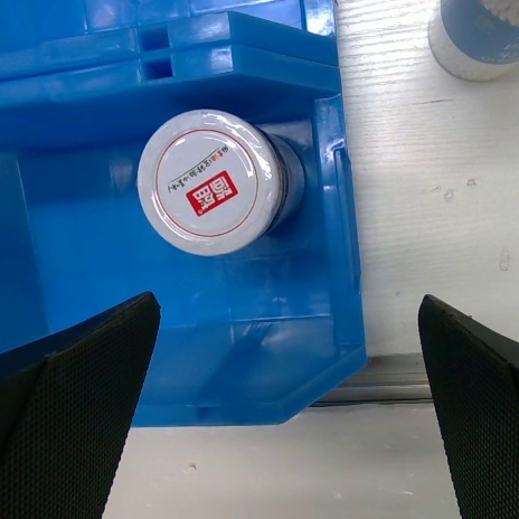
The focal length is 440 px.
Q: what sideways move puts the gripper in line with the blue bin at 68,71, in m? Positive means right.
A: -0.087
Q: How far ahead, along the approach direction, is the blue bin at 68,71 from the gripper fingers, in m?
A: 0.080
